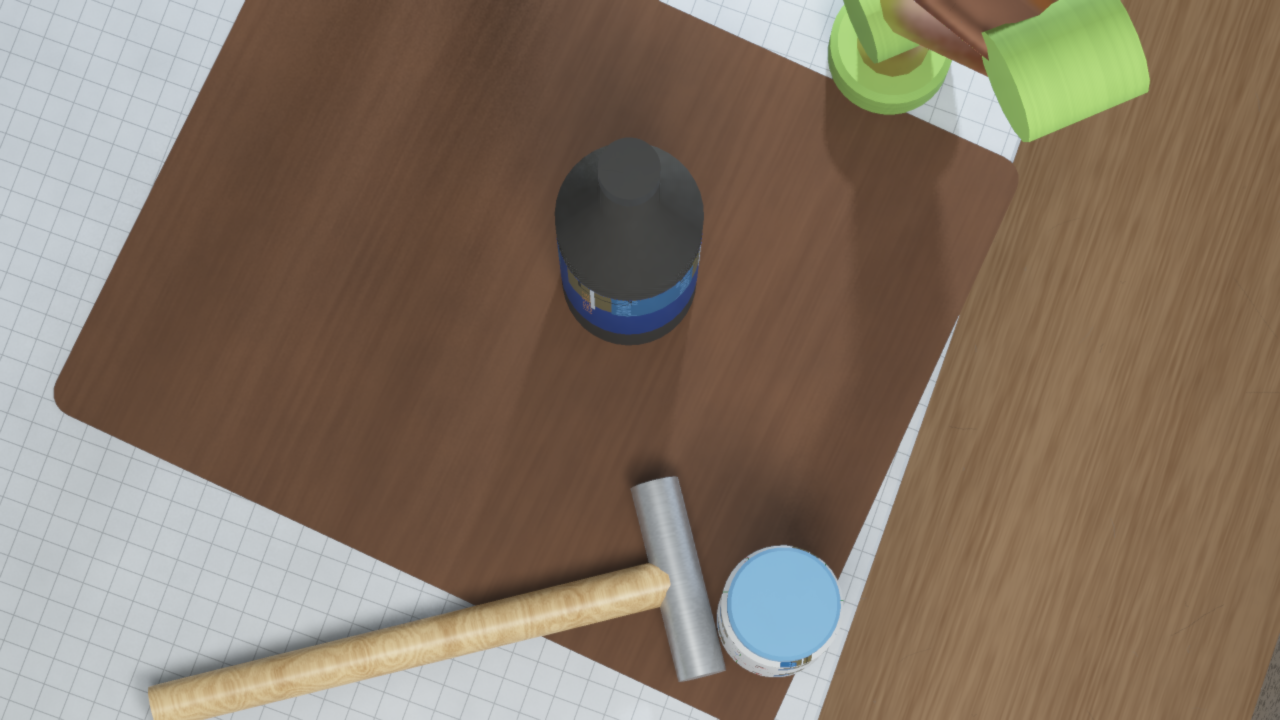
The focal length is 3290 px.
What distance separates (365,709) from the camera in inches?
71.68

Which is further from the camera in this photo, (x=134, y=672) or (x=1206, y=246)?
(x=1206, y=246)

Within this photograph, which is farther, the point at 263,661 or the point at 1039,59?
the point at 263,661

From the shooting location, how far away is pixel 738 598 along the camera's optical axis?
1712mm

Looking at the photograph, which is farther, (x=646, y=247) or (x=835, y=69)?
(x=835, y=69)

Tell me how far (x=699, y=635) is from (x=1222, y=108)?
0.87 meters

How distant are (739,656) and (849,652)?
2.198 ft

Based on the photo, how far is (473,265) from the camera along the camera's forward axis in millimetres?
1857

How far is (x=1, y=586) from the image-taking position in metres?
1.83

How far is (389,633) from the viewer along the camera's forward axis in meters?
1.80

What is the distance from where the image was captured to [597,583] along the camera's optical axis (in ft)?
5.93

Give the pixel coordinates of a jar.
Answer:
(779, 611)

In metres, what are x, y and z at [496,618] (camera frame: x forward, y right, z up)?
(1.802, -0.079, -0.142)

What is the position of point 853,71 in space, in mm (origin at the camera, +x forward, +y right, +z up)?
(1839, 119, 161)

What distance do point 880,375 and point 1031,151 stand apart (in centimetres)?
67.5

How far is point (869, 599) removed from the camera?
2432 millimetres

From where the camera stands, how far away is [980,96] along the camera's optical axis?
1.87m

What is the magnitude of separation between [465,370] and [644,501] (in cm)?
12.8
